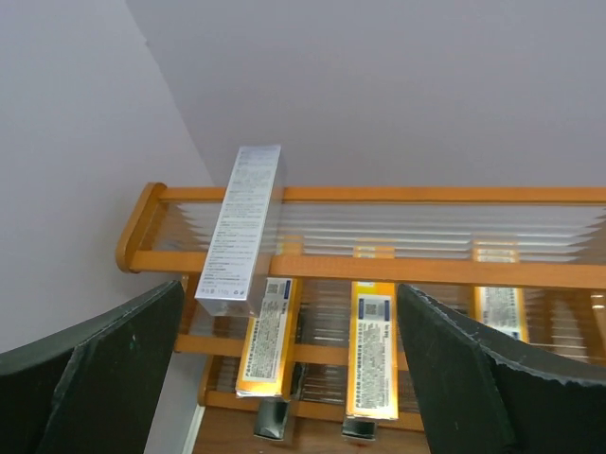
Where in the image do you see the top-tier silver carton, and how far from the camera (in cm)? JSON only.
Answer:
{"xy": [241, 227], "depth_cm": 31.7}

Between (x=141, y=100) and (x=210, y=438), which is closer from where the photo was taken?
(x=141, y=100)

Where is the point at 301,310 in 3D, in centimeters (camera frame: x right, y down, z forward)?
(-0.9, 9.9, 45.3)

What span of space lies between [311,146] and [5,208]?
34.3 centimetres

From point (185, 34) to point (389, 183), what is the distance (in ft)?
1.059

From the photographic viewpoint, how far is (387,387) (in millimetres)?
353

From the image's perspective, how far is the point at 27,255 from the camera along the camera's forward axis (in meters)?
0.295

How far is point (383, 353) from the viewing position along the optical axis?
371 millimetres

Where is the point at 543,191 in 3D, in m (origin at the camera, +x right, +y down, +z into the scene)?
(0.216, -0.036, 0.337)

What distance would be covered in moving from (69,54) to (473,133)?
1.420 ft

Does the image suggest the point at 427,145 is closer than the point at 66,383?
No

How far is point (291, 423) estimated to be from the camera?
47.9cm

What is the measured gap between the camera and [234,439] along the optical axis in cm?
52.3

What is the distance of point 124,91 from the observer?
0.392m

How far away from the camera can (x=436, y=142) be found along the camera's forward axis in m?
0.467

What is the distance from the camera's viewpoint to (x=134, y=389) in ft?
0.352

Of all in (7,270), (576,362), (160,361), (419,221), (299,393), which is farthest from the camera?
(299,393)

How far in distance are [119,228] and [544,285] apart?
0.407 m
